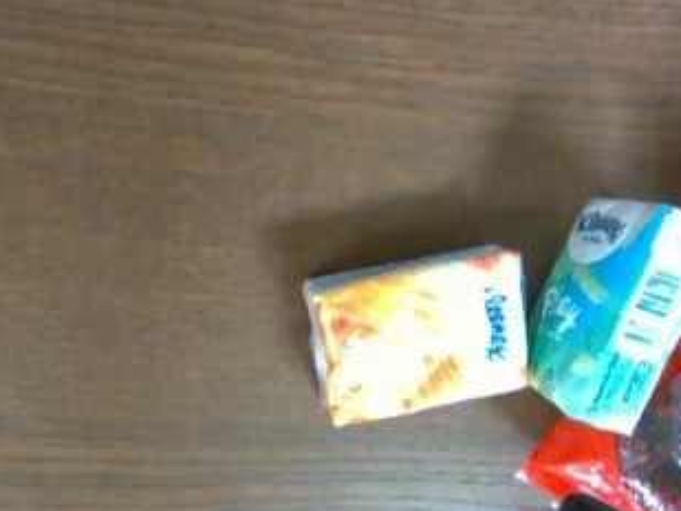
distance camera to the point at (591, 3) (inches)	11
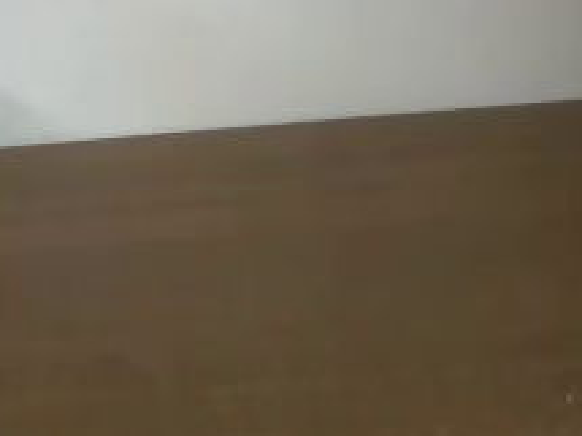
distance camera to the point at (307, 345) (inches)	16
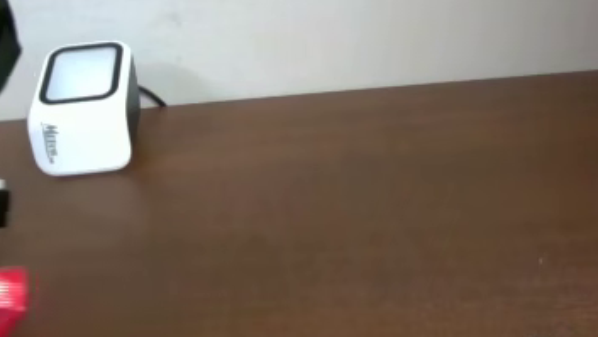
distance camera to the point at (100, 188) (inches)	19
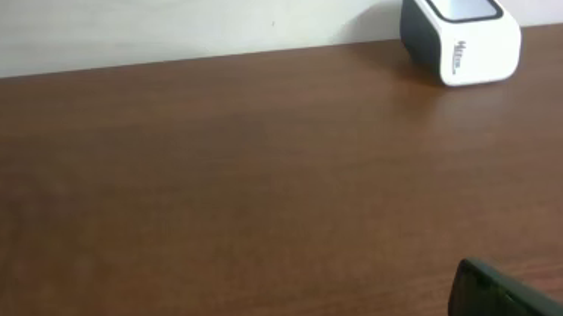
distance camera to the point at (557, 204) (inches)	16
